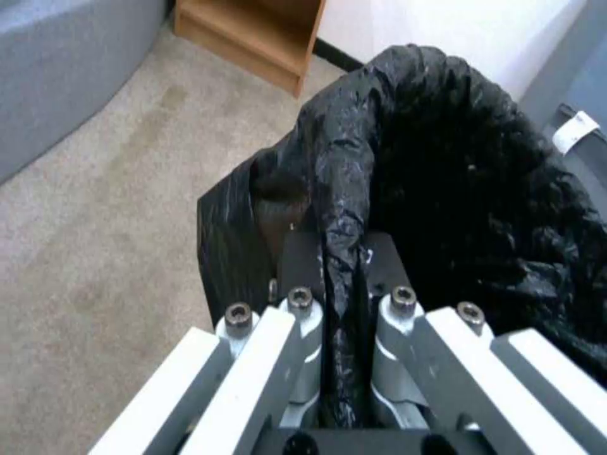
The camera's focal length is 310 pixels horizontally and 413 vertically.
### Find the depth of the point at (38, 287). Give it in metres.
0.428

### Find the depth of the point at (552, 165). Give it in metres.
0.190

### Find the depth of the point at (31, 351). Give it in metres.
0.387

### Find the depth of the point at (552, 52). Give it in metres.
1.106

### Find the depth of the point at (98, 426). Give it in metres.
0.372

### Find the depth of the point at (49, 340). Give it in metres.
0.401

